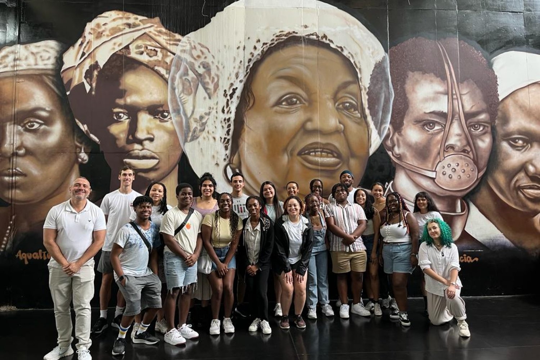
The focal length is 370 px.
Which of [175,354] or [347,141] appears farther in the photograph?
[347,141]

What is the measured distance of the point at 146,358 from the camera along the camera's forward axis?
3.37 m

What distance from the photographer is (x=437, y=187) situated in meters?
5.71

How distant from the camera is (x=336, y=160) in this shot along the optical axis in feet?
18.4

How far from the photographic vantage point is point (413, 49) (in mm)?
5832

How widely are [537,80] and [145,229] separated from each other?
249 inches

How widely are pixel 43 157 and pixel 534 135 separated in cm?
741

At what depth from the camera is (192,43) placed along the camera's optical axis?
559 cm

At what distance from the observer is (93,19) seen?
18.2 feet

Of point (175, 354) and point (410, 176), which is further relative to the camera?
point (410, 176)

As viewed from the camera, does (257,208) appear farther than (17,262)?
No

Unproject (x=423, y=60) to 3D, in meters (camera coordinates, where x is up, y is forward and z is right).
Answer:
(1.87, 5.83, 2.40)

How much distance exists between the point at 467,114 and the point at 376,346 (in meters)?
3.97

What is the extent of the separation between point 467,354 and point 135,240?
3.26 metres

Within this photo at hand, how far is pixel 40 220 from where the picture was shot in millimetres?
5273

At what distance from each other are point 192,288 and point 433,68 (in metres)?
4.83

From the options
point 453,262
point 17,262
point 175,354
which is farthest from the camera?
point 17,262

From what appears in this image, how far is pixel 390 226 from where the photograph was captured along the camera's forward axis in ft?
14.4

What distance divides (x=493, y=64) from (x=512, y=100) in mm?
641

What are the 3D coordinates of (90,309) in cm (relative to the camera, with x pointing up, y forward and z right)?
(-116, 334, -161)

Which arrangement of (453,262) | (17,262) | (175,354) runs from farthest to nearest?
(17,262) > (453,262) > (175,354)

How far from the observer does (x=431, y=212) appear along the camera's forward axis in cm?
459

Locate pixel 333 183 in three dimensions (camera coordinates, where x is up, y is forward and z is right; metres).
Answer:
(-0.06, 5.61, 0.96)
